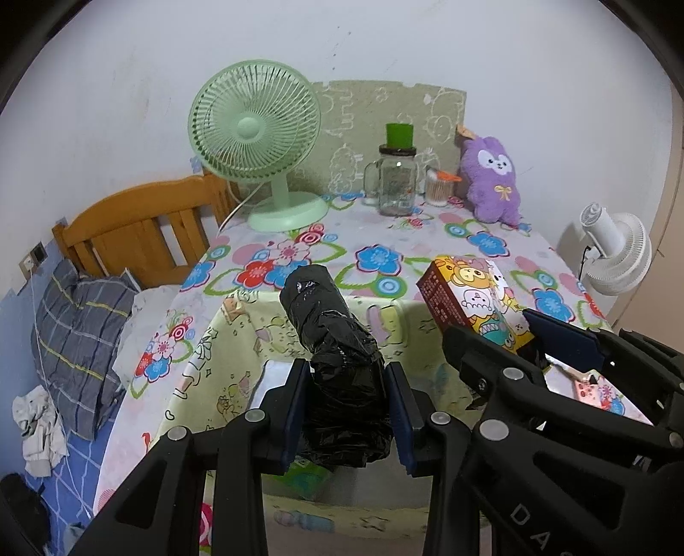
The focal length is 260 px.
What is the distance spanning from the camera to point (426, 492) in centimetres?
16.1

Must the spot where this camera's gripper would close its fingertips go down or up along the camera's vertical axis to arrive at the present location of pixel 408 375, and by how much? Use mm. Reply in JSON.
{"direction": "down", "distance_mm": 36}

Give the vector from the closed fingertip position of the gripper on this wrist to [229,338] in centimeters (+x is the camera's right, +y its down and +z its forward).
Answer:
(-9.2, -0.3, 6.5)

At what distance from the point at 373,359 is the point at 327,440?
0.040 meters

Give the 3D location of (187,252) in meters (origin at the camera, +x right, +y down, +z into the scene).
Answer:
(-0.481, -0.142, 0.691)

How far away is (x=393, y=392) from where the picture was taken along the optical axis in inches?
3.65

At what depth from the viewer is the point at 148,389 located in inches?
9.31

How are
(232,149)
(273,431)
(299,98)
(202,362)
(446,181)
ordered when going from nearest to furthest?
1. (273,431)
2. (202,362)
3. (299,98)
4. (232,149)
5. (446,181)

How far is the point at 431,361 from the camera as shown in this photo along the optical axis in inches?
8.50

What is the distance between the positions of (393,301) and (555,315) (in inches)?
11.39

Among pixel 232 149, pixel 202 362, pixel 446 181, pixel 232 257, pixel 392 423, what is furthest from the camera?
pixel 446 181

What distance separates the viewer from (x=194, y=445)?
0.064 meters

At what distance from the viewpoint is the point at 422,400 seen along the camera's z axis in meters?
0.088

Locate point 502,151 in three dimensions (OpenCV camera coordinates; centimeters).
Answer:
(37.0, -34.6, 46.4)

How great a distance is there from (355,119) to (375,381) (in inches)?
22.90

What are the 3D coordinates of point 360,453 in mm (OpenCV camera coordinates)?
(7, 68, 102)

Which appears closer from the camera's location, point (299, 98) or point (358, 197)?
point (299, 98)

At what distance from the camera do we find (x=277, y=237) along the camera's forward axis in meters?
0.467

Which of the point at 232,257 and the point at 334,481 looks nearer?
the point at 334,481

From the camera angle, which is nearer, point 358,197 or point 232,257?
point 232,257

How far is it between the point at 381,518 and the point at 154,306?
1.859 ft

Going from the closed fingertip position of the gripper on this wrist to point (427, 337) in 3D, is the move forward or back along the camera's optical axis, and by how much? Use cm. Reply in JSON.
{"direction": "forward", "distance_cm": 6.9}

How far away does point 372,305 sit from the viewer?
7.52 inches

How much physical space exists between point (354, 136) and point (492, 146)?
326mm

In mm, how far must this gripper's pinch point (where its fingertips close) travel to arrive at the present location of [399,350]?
94

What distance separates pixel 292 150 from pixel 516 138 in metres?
0.561

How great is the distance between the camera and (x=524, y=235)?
458 millimetres
